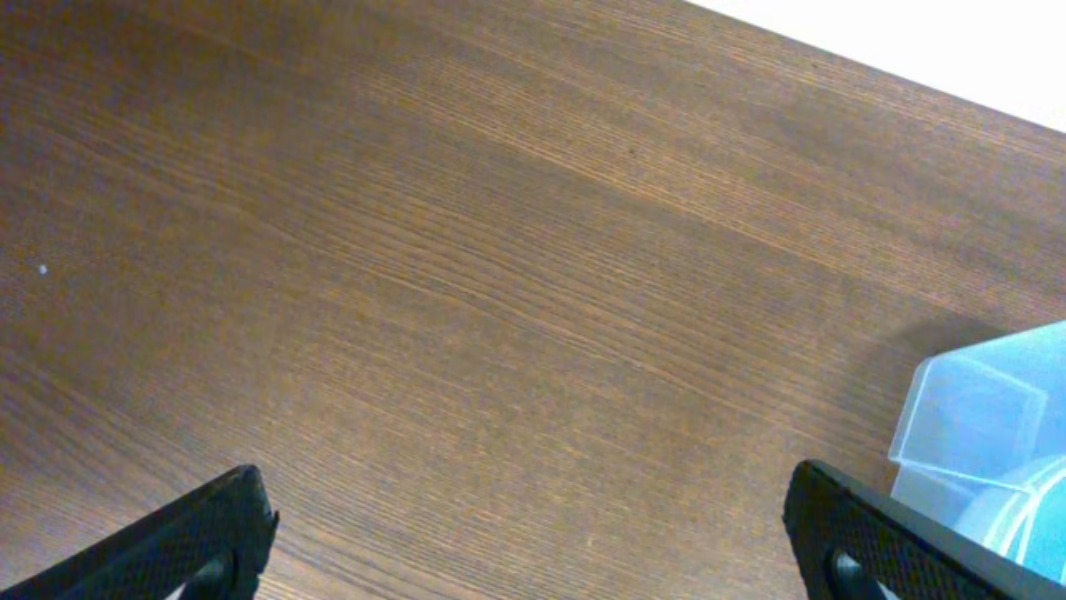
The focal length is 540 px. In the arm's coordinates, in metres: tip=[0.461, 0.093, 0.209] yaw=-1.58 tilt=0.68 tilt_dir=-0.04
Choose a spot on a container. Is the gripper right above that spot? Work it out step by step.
Container: pixel (978, 442)
Spot straight below the gripper: (522, 447)
Gap right in the image ≈ 0.260 m
Gap up in the image ≈ 0.003 m
Image right, in the arm's axes = (cos(yaw), sin(yaw)) = (cos(-1.58), sin(-1.58)) = (-0.009, -1.000)
Image up, in the arm's axes = (-sin(yaw), cos(yaw)) = (1.000, -0.009)
Move = gap right × image right + gap up × image up = 0.260 × (-0.009, -1.000) + 0.003 × (1.000, -0.009) = (0.001, -0.260) m
New position = tip + move = (0.461, 0.093) + (0.001, -0.260) = (0.462, -0.167) m
Length of the move = √(0.001² + (-0.260)²) = 0.260 m
Lined up (within 0.02 m)? 0.260 ≥ 0.02, so no
